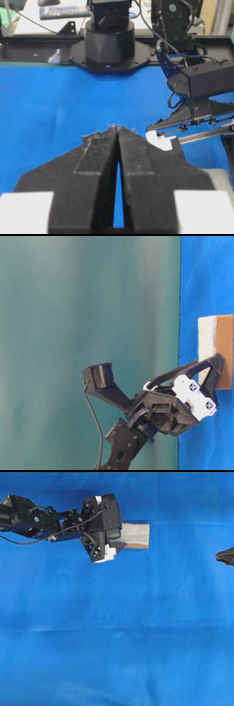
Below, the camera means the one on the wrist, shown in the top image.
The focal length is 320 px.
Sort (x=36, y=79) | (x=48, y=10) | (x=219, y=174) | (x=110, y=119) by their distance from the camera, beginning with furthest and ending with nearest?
1. (x=48, y=10)
2. (x=36, y=79)
3. (x=110, y=119)
4. (x=219, y=174)

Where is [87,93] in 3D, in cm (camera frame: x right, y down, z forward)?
(-6.5, -5.1, 68.8)

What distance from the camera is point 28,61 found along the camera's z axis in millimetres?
820

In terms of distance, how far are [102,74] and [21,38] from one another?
1.049 ft

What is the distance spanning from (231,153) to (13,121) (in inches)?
15.81

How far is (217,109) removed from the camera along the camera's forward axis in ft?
1.282

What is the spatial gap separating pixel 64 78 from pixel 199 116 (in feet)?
1.405

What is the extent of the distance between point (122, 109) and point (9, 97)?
24.5 cm

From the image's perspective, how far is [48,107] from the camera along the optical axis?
2.115ft

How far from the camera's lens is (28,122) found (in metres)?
0.605

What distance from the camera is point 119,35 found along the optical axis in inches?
28.58

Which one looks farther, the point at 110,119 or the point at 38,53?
the point at 38,53

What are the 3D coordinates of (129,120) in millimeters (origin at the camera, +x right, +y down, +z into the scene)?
(25, 6, 607)

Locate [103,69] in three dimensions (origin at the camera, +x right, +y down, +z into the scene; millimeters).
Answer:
(-31, -111, 740)

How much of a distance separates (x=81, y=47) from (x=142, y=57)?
169 millimetres

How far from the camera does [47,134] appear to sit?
57.5 cm

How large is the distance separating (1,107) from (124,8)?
0.341 m

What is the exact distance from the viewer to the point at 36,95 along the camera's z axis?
68.4 cm

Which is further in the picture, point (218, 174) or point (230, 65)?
point (218, 174)

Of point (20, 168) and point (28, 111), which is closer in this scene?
point (20, 168)

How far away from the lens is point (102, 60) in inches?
29.90

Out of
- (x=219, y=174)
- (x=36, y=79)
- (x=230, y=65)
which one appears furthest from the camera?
(x=36, y=79)

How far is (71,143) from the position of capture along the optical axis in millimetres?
553
